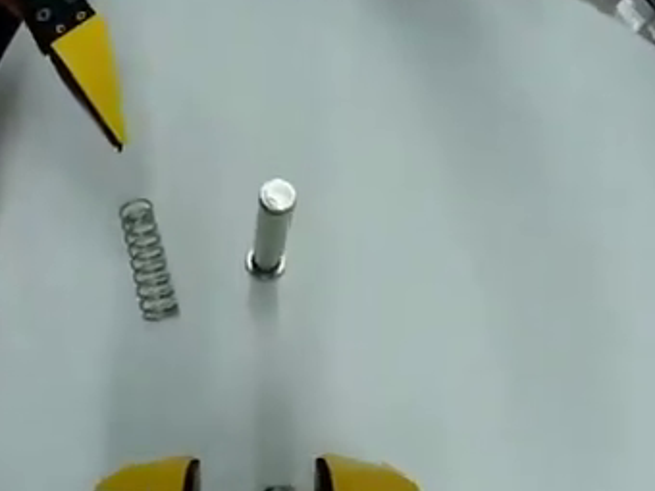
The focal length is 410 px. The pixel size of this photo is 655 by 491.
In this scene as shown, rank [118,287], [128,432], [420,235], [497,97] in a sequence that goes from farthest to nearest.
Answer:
1. [497,97]
2. [420,235]
3. [118,287]
4. [128,432]

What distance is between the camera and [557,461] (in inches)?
6.54

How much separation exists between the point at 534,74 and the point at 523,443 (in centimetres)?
28.4

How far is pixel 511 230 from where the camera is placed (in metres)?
0.215

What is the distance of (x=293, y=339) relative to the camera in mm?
163

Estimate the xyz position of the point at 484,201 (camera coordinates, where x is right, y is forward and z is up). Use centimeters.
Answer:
(8.9, 21.8, 2.6)

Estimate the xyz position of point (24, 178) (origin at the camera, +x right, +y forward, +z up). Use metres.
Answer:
(-0.153, 0.167, 0.040)

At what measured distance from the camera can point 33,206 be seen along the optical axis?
6.38 inches

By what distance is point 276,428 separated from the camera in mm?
147

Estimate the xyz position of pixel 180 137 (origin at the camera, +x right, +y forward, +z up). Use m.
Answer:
(-0.073, 0.194, 0.056)

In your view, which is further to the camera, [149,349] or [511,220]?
[511,220]

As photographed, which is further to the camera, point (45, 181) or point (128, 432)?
point (45, 181)

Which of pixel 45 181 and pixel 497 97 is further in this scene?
pixel 497 97

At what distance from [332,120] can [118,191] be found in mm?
118

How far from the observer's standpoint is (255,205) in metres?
0.186

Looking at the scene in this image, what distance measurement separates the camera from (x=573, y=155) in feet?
0.863

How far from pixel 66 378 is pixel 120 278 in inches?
1.94

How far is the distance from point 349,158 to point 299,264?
0.216ft

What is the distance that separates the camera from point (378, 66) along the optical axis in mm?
248

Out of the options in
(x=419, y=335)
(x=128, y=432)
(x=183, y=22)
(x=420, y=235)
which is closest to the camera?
(x=128, y=432)

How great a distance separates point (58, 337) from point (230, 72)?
172 millimetres

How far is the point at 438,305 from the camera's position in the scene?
0.606ft

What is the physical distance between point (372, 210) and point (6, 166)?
19.5 cm
